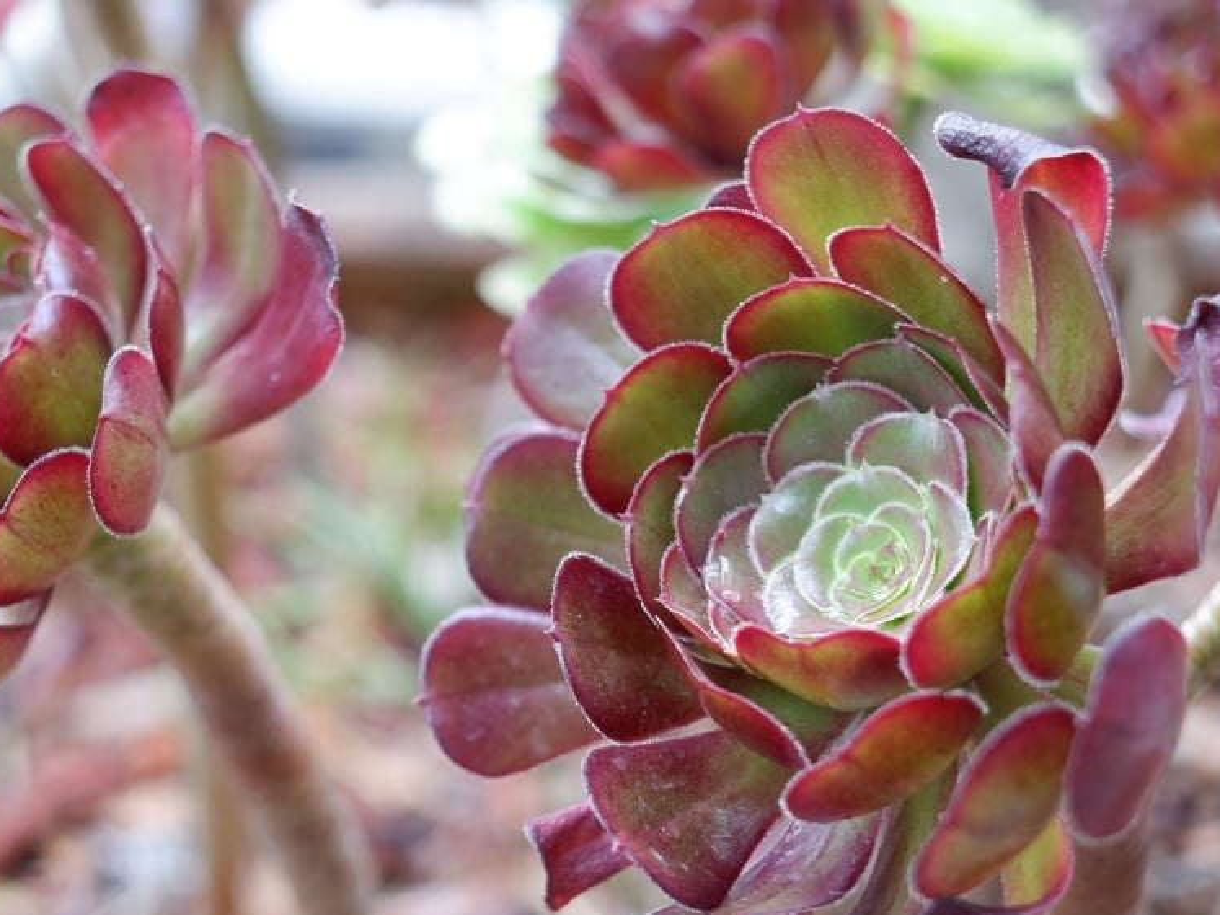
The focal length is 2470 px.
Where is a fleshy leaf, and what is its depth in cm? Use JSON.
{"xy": [1060, 570], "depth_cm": 37.3}
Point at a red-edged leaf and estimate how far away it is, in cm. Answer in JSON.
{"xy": [269, 344], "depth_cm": 48.8}
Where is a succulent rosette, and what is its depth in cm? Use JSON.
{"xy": [821, 571], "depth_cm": 42.5}
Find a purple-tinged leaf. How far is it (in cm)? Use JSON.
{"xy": [1197, 444], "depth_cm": 37.3}
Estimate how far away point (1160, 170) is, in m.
0.700
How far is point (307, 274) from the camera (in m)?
0.478
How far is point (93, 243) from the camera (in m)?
0.487
